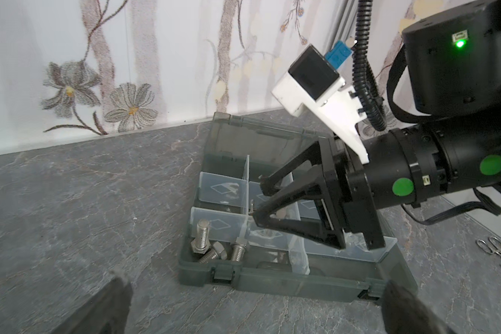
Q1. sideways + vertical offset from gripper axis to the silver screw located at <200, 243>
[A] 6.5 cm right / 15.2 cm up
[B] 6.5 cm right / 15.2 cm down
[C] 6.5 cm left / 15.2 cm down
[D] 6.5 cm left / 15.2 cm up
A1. [C] 6.5 cm left / 15.2 cm down

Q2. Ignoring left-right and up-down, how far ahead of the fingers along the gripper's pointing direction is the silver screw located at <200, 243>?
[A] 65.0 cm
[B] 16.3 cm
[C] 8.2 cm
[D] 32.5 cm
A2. [B] 16.3 cm

